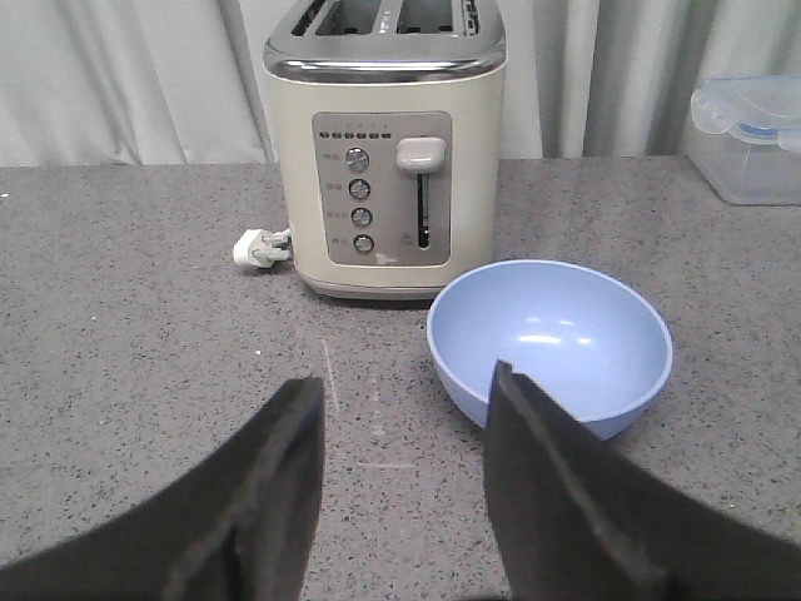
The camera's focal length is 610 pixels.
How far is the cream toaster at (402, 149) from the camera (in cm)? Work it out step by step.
Actual size ~ 13.6 cm
Edges: (278, 149), (497, 149)
Size in the image = 497 - 278 = 219 px
Depth = focal length * actual size / size in the image = 610 * 13.6 / 219 = 37.9 cm
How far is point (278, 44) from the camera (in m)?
0.368
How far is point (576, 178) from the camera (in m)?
0.601
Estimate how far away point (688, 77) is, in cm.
62.6
